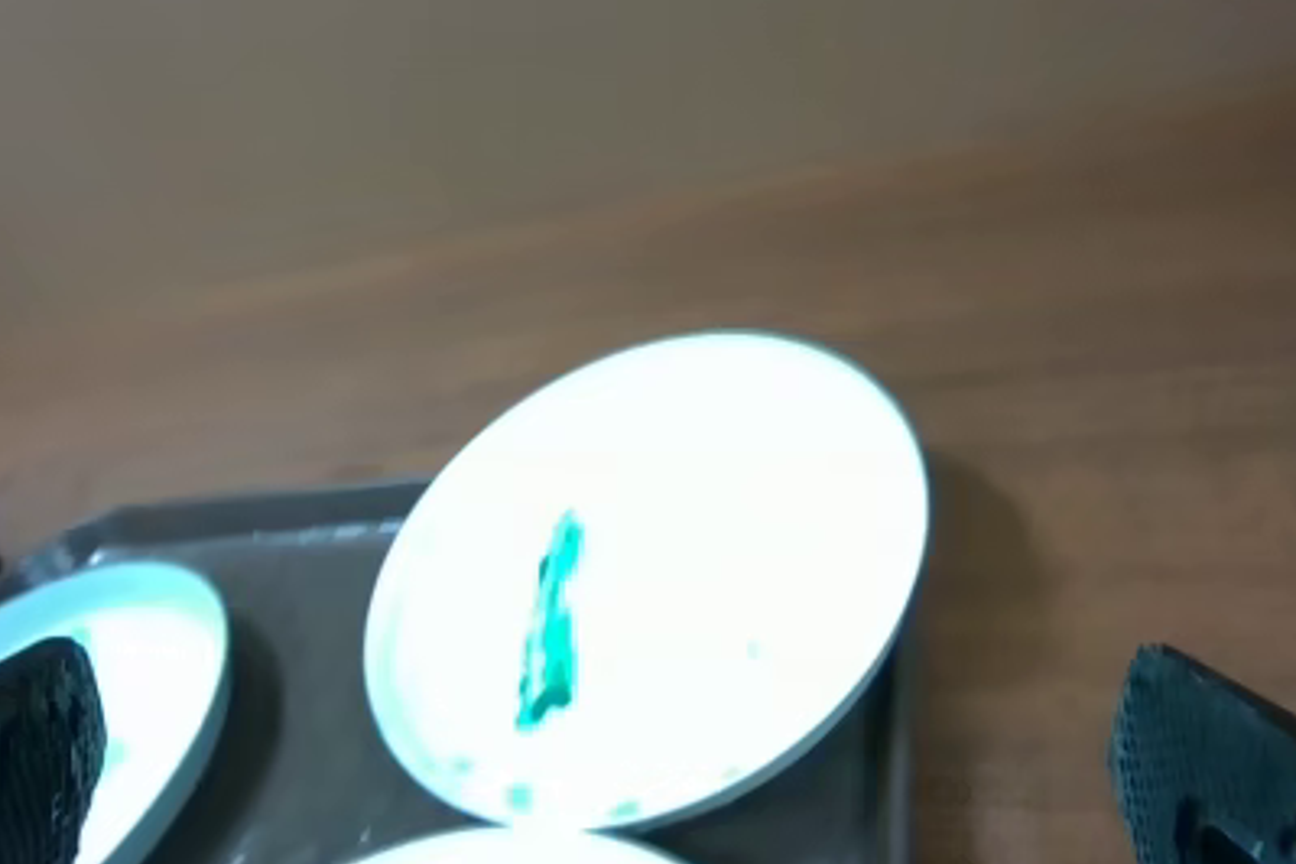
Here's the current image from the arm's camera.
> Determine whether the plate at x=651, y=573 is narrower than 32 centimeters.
yes
